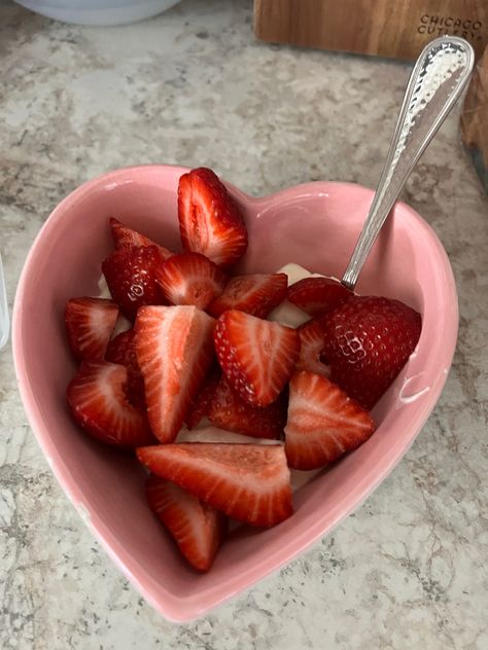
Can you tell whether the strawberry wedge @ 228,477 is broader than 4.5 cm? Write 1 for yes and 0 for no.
0

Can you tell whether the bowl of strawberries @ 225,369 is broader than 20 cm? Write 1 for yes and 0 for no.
0

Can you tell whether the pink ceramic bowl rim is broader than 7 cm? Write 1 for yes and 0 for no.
1

